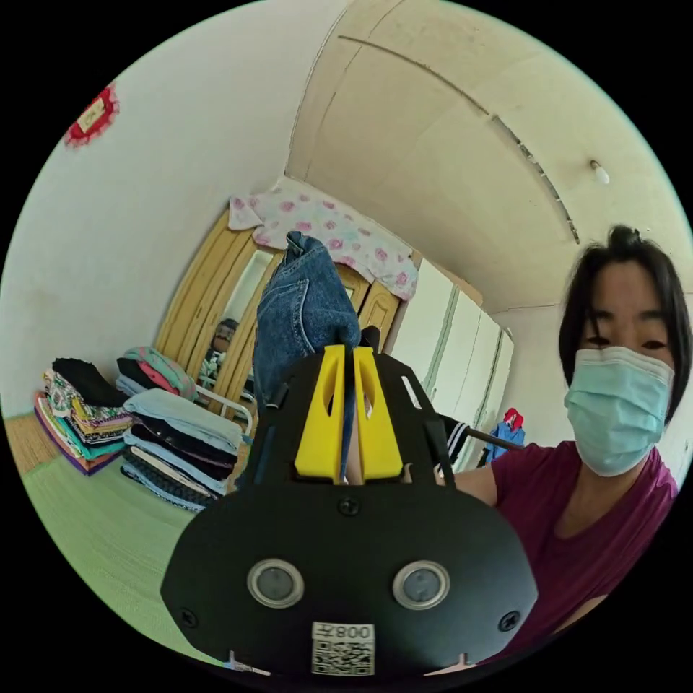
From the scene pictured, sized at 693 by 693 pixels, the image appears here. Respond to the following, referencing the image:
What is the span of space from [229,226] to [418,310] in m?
1.923

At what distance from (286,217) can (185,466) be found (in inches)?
76.16

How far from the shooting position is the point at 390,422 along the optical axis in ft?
0.254

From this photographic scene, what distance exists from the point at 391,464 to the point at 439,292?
2.317 m

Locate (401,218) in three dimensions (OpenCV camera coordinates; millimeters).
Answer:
(692, -1752, 2272)

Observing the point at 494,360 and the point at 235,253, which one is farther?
the point at 494,360

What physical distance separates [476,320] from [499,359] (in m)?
0.855

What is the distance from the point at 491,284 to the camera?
2735mm

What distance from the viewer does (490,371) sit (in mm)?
2461

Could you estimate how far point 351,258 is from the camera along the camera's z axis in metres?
1.629

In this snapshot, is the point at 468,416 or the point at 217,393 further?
the point at 468,416

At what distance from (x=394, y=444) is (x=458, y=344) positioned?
244.8cm

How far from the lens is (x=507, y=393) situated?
2.607 metres

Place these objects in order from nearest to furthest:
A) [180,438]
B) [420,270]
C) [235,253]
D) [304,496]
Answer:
[304,496] < [180,438] < [235,253] < [420,270]

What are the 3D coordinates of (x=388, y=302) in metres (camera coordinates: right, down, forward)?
(0.385, -0.483, 1.904)

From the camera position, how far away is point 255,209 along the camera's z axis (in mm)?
1484

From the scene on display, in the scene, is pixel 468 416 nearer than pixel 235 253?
No

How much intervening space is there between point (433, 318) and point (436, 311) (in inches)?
3.63

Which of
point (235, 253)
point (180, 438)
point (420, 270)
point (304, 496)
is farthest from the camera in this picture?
point (420, 270)

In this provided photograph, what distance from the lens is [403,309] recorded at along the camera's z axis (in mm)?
1947

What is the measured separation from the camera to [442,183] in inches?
62.23

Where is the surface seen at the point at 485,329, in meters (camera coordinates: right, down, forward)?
(1.846, -0.317, 2.369)

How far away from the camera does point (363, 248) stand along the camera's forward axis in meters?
1.673
